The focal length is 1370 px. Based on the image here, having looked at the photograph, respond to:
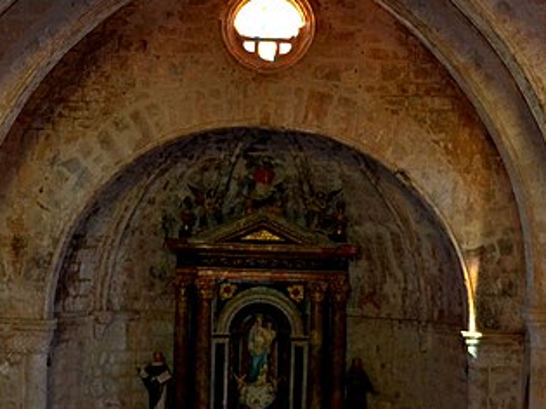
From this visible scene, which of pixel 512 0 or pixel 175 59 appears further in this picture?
pixel 175 59

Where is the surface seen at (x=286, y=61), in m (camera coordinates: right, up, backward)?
(0.15, 1.53, -14.58)

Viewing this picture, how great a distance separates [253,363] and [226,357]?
0.36 meters

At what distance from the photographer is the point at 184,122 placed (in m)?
14.7

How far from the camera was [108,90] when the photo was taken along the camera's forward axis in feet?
48.3

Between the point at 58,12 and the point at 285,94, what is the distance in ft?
10.4

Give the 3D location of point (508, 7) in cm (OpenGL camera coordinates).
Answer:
(173, 145, -1002)

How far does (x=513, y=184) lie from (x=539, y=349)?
1.52 m

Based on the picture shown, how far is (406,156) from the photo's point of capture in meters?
14.4

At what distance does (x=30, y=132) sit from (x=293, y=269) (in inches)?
148

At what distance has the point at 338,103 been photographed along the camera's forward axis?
575 inches

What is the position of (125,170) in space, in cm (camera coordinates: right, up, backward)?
(-162, 37, -1504)

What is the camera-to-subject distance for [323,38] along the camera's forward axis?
48.2 feet

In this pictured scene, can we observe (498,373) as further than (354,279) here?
No

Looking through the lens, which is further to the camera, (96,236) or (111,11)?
(96,236)

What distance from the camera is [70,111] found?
14.8 meters

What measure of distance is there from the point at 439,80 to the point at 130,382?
18.9ft

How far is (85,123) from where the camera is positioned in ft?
48.4

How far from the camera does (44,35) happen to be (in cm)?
1239

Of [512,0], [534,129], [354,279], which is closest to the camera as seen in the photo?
[512,0]

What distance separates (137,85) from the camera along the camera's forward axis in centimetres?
1471

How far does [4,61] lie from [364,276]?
6504mm

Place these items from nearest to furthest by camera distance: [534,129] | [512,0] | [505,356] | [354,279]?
[512,0] → [534,129] → [505,356] → [354,279]
